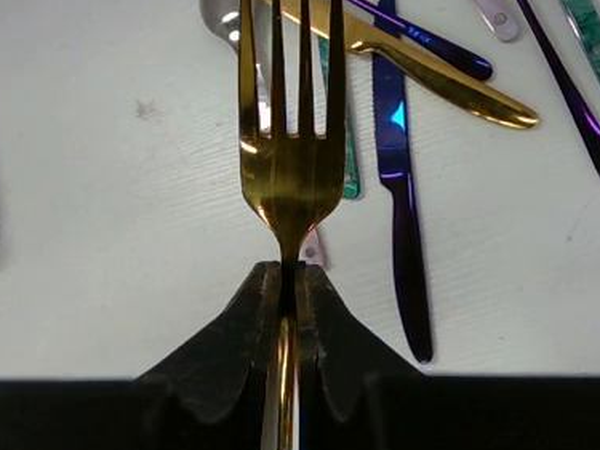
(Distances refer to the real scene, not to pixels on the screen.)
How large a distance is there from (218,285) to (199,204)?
53mm

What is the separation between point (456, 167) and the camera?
1.129 feet

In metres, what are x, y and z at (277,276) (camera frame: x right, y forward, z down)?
(-0.005, 0.134, 0.011)

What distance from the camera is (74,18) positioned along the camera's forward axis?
43.5 centimetres

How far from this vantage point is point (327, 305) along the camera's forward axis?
11.3 cm

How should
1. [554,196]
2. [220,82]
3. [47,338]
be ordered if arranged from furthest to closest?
[47,338] → [220,82] → [554,196]

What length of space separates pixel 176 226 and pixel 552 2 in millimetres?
256

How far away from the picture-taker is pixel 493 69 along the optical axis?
0.34 metres

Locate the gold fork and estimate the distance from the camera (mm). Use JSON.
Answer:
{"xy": [293, 175], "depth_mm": 146}

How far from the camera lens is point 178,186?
0.41 m

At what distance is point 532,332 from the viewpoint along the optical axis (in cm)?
33.3

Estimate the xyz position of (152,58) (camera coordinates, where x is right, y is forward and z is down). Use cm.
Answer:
(-9.8, 41.2, -11.1)

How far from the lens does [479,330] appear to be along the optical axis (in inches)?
13.49

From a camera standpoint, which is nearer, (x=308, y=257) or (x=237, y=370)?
(x=237, y=370)

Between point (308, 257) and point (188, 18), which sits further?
point (188, 18)

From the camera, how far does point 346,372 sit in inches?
3.28

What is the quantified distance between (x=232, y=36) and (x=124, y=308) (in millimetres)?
193

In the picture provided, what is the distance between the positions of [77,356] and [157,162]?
14.8cm
